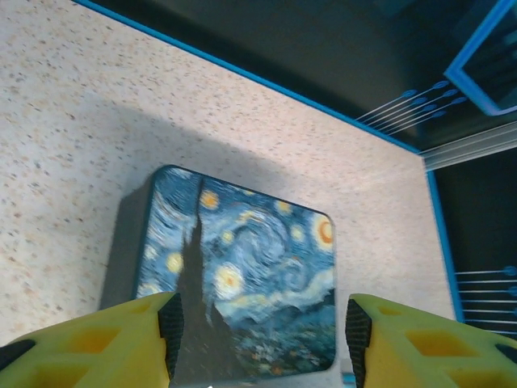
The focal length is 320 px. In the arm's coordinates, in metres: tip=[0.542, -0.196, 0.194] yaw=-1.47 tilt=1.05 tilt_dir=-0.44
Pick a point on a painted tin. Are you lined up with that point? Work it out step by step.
Painted tin: pixel (242, 267)
Where the gripper would land if lowered straight down: (94, 309)
Error right in the picture ≈ 0.069 m
Error up in the picture ≈ 0.028 m
Picture right, in the arm's axes = (cos(yaw), sin(yaw)) = (cos(-1.47), sin(-1.47)) = (0.101, -0.995)
Picture up, in the arm's axes = (-sin(yaw), cos(yaw)) = (0.995, 0.101)
Move = error right * picture right + error up * picture up = 0.069 * (0.101, -0.995) + 0.028 * (0.995, 0.101) = (0.035, -0.066) m
Goal = tip + move = (0.542, -0.196) + (0.035, -0.066) = (0.577, -0.262) m
Distance to move = sqrt(0.035^2 + (-0.066)^2) = 0.075 m
Lined up (within 0.02 m)? 0.075 >= 0.02, so no
